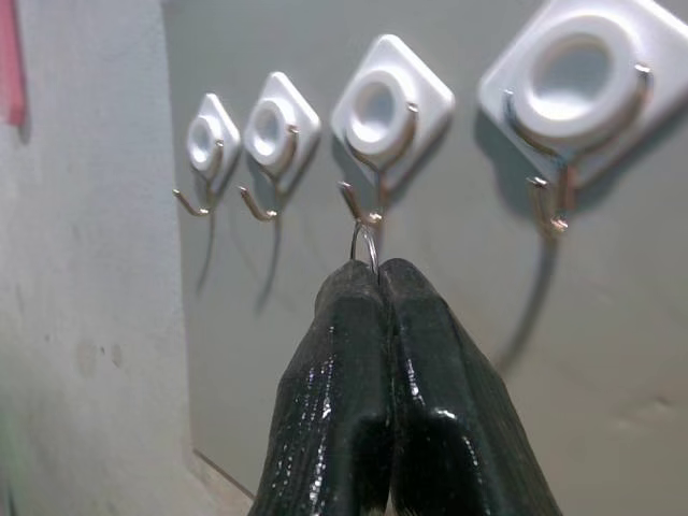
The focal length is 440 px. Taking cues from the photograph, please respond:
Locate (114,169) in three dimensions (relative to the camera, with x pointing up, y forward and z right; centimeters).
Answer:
(6.5, 32.9, -17.5)

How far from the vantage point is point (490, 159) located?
12.2cm

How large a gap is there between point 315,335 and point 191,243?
20.3 centimetres

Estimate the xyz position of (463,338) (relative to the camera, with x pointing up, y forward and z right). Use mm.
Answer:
(-14, 70, 20)

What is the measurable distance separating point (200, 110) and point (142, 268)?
14.4 centimetres

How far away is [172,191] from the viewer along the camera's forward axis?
0.27 m

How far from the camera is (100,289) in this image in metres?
0.39

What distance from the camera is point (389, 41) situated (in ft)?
0.45

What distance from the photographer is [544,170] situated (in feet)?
0.37

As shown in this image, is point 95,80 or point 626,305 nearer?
point 626,305

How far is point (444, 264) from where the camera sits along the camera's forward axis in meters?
0.14

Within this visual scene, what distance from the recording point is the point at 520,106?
111mm

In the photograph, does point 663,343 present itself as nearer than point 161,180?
Yes

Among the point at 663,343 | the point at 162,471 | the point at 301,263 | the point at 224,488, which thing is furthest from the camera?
the point at 162,471

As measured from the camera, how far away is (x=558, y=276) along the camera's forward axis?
0.368ft

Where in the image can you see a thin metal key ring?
(369, 241)

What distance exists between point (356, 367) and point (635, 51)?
0.09 meters

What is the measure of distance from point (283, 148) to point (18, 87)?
447 millimetres
